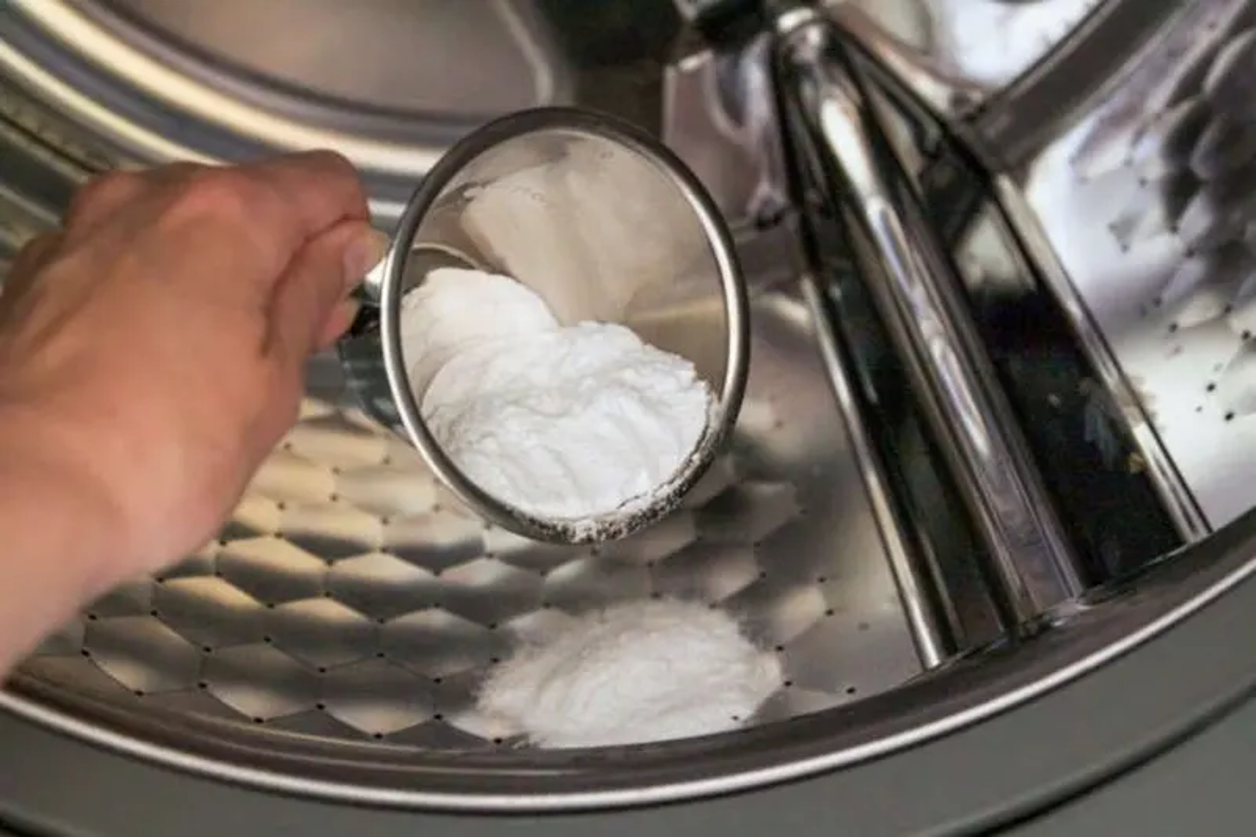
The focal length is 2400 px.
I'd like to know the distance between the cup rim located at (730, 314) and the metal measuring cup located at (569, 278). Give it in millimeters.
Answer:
Roughly 34 mm in a straight line.
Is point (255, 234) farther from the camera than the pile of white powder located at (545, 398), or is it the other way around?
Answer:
I think the pile of white powder located at (545, 398).
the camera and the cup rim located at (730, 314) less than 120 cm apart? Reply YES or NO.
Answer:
YES
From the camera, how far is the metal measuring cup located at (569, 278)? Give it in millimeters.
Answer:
It's roughly 494 mm from the lens.
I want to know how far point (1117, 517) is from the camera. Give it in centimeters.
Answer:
Depth: 46.3 cm.
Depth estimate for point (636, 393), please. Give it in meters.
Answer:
0.475 m.
